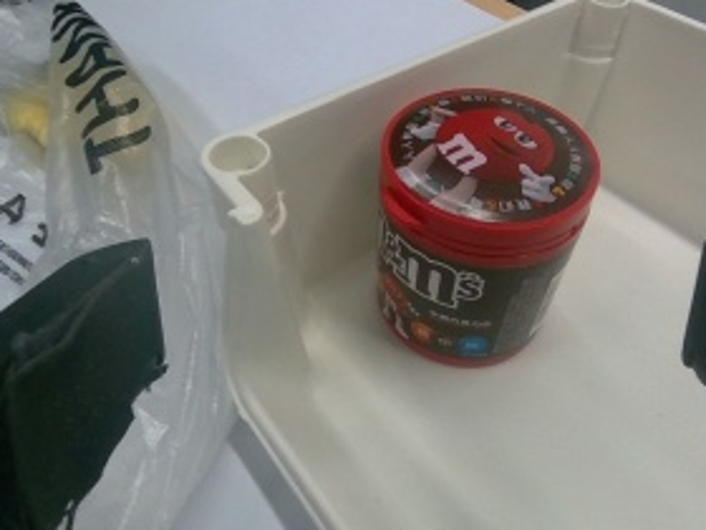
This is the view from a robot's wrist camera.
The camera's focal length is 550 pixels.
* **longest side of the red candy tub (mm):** 92
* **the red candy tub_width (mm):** 56
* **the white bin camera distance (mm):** 229
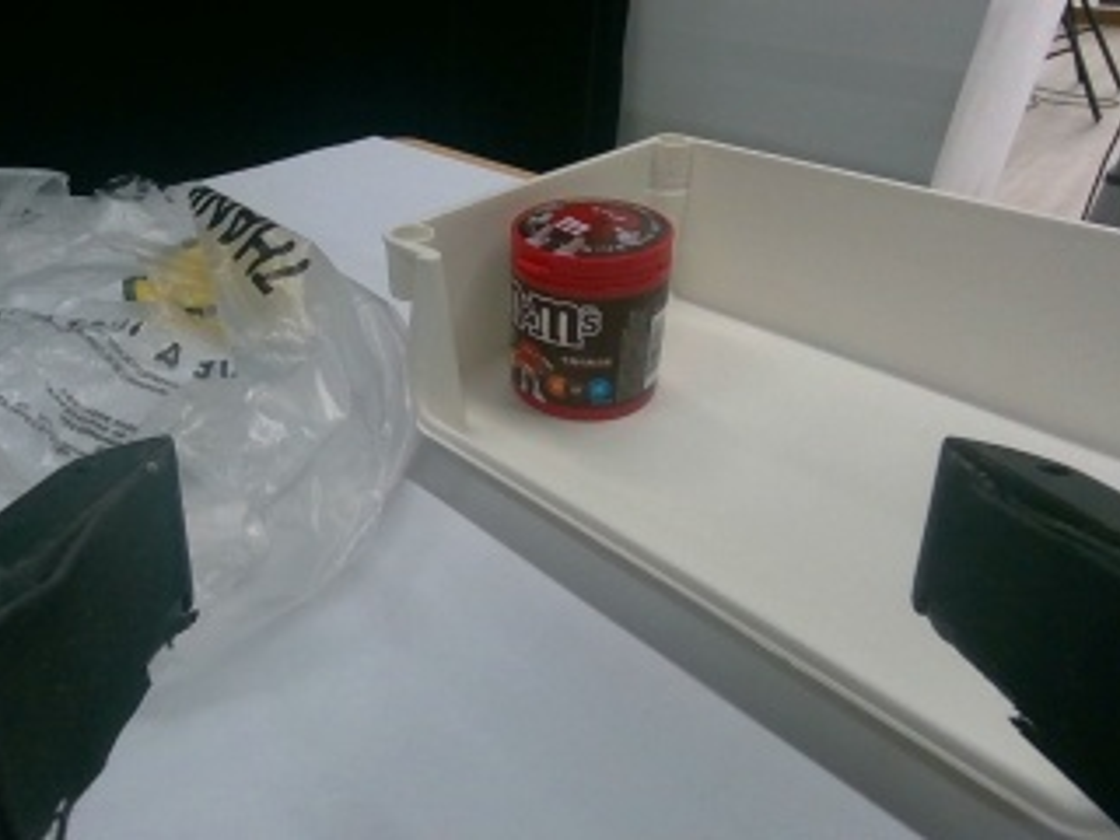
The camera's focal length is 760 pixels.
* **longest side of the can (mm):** 90
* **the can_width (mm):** 59
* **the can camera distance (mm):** 288
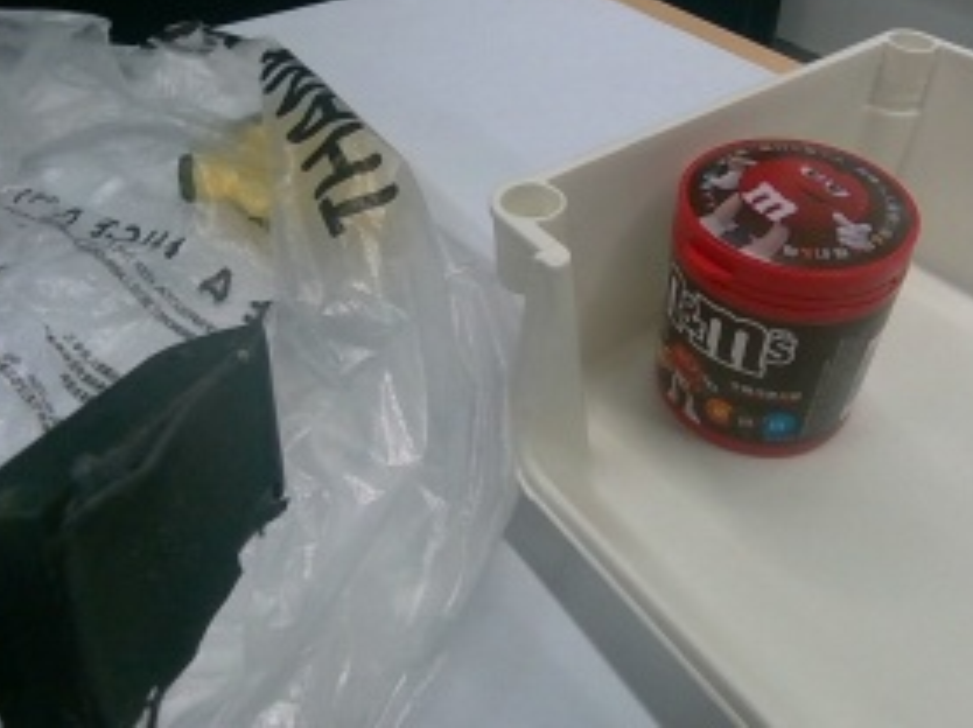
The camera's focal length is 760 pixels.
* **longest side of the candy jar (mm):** 92
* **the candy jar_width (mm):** 57
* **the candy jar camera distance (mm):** 189
